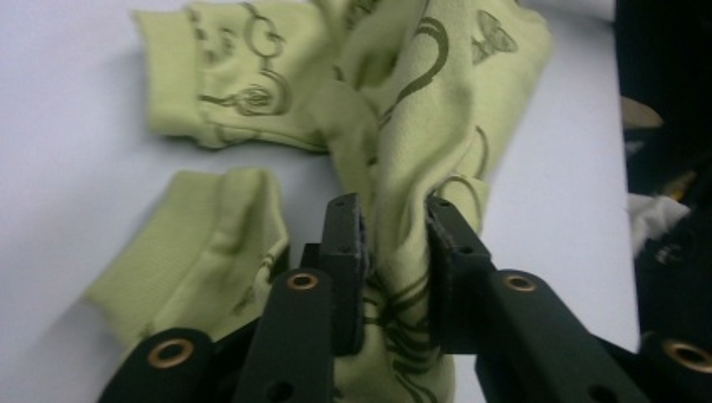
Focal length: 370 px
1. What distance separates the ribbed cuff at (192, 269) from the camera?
Close to 4.4 inches.
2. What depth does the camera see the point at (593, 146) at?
It's roughly 10.3 inches from the lens.
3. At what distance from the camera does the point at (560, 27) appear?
I'd say 13.3 inches.
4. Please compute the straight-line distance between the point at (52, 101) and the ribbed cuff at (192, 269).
approx 4.1 inches
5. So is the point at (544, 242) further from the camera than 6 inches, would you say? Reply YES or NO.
YES
